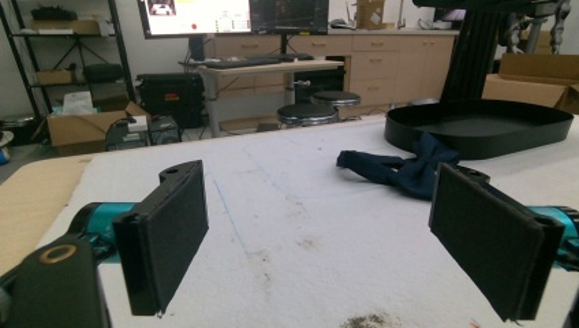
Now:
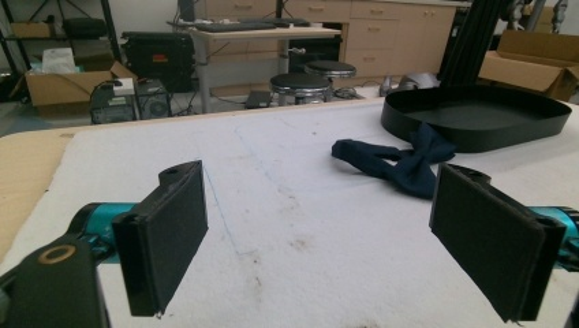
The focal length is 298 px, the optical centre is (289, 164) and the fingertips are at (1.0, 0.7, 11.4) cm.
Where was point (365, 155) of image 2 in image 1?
[369, 163]
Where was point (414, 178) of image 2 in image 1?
[418, 182]
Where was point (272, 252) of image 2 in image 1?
[280, 251]
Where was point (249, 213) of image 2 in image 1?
[258, 219]
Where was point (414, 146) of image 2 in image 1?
[417, 155]
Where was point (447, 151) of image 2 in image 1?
[450, 156]
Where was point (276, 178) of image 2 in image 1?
[283, 188]
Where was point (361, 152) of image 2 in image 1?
[365, 160]
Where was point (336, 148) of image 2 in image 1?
[341, 157]
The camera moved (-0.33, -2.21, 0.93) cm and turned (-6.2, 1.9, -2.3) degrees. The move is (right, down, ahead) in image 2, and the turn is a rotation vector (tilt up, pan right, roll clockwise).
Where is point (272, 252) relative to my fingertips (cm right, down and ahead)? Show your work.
In image 1: (280, 251)
Lens distortion: small
Without the rotation = (280, 251) rotated by (6.2, -1.9, 2.3) degrees = (268, 216)
Disparity in y = 216 − 252 = -36 px
Pixels from centre = 216 − 164 = 52 px
Depth = (focal length × move down − pixels from centre × move ahead) / disparity = (298 × (-2.21) − 52 × 0.93) / (-36) = (-658.58 − 48.36) / (-36) = -706.94 / (-36) = 19.6 cm
Right of the camera = (x − centre x) × depth / focal length = (272 − 289) × 19.6 / 298 = -1.1 cm
Down from the camera = (y − centre y) × depth / focal length = (252 − 164) × 19.6 / 298 = 5.8 cm
From the fingertips = (right, down, depth) − fingertips = (-1.1, 5.8, 19.6) − (1.0, 0.7, 11.4) = (-2.1, 5.1, 8.2) cm
Would closing now pinch that exact spot? no
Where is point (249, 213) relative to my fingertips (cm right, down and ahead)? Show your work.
In image 1: (258, 219)
Lens distortion: small
Without the rotation = (258, 219) rotated by (6.2, -1.9, 2.3) degrees = (247, 185)
Disparity in y = 185 − 213 = -28 px
Pixels from centre = 185 − 164 = 21 px
Depth = (focal length × move down − pixels from centre × move ahead) / disparity = (298 × (-2.21) − 21 × 0.93) / (-28) = (-658.58 − 19.53) / (-28) = -678.11 / (-28) = 24.2 cm
Right of the camera = (x − centre x) × depth / focal length = (249 − 289) × 24.2 / 298 = -3.2 cm
Down from the camera = (y − centre y) × depth / focal length = (213 − 164) × 24.2 / 298 = 4.0 cm
From the fingertips = (right, down, depth) − fingertips = (-3.2, 4.0, 24.2) − (1.0, 0.7, 11.4) = (-4.2, 3.3, 12.8) cm
Would closing now pinch that exact spot? no
